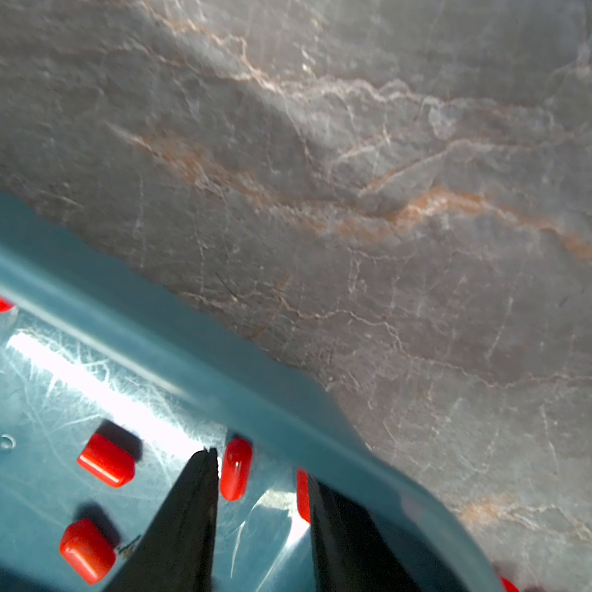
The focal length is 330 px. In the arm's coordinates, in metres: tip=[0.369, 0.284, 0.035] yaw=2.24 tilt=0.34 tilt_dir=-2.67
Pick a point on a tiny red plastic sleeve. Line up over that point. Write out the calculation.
Tiny red plastic sleeve: pixel (106, 461)
Going straight down, the gripper lands at: (260, 432)
Gap right in the image: about -0.049 m
Gap up in the image: about -0.003 m
Image right, in the arm's axes = (cos(yaw), sin(yaw)) = (cos(2.24), sin(2.24)) = (-0.620, 0.784)
Image up, in the arm's axes = (-sin(yaw), cos(yaw)) = (-0.784, -0.620)
Move = gap right * image right + gap up * image up = -0.049 * (-0.620, 0.784) + (-0.003) * (-0.784, -0.620) = (0.033, -0.037) m
Target = tip + move = (0.369, 0.284) + (0.033, -0.037) = (0.402, 0.247) m
Distance to move = sqrt(0.033^2 + (-0.037)^2) = 0.050 m
Already lined up (within 0.02 m)? 0.050 >= 0.02, so no
